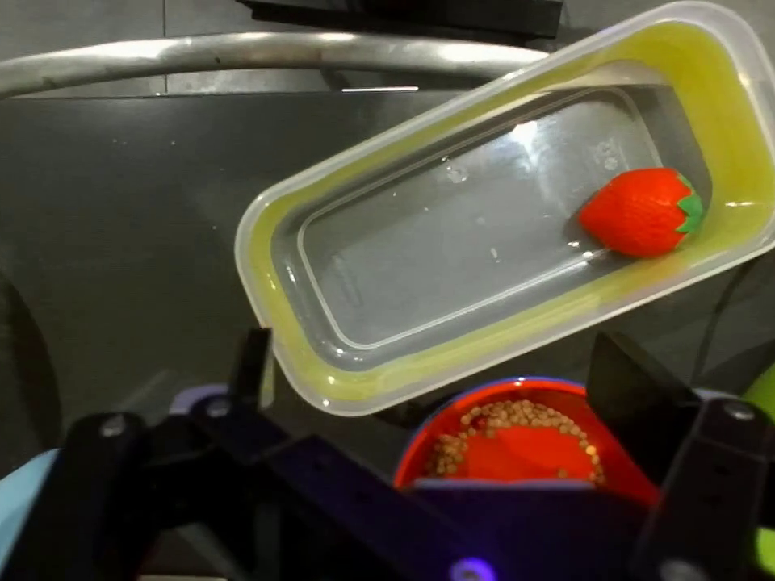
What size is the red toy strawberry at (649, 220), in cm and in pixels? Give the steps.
Physical span: about 4.3 cm
Endpoints: (612, 179), (675, 248)
Span in the image = sqrt((675 - 612)^2 + (248 - 179)^2) = 93 px
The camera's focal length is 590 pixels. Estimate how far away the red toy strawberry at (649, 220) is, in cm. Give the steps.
Distance = focal length * physical span / span in the image = 590 * 4.3 / 93 = 27.3 cm
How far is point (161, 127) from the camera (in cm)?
32.8
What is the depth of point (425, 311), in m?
0.327
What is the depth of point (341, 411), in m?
0.265
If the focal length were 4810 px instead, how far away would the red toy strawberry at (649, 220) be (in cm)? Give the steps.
Distance = focal length * physical span / span in the image = 4810 * 4.3 / 93 = 222.4 cm
